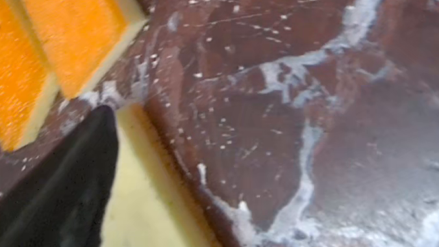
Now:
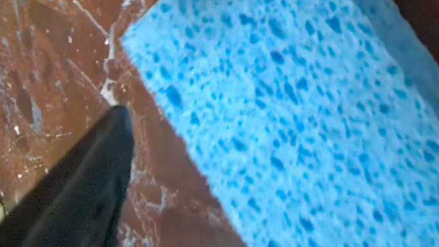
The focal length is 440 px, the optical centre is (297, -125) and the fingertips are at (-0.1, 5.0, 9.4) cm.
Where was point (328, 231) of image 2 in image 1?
out of view
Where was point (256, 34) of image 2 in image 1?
out of view
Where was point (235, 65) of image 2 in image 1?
out of view
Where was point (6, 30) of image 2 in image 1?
out of view
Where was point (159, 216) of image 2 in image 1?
[367, 83]
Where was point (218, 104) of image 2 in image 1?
out of view
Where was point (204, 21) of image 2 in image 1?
out of view
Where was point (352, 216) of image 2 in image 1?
out of view
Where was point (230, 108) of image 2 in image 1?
out of view
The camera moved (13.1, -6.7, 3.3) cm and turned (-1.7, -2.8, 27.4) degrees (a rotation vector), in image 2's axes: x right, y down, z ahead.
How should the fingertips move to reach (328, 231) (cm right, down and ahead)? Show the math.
Match in image 1: out of view, so can't triangulate
Estimated depth ~ 10.5 cm
Right of the camera ~ 0.7 cm
Down from the camera ~ 8.0 cm
Offset = (right, down, depth) - fingertips = (0.7, 8.0, 10.5) - (-0.1, 5.0, 9.4) = (0.8, 3.0, 1.1) cm
Is that point where the fingertips would close? no
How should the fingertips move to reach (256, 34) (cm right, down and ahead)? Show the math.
Match in image 1: out of view, so can't triangulate
Estimated depth ~ 10.3 cm
Right of the camera ~ -1.0 cm
Down from the camera ~ 3.5 cm
Offset = (right, down, depth) - fingertips = (-1.0, 3.5, 10.3) - (-0.1, 5.0, 9.4) = (-0.9, -1.5, 0.9) cm
Is that point where the fingertips would close? maybe
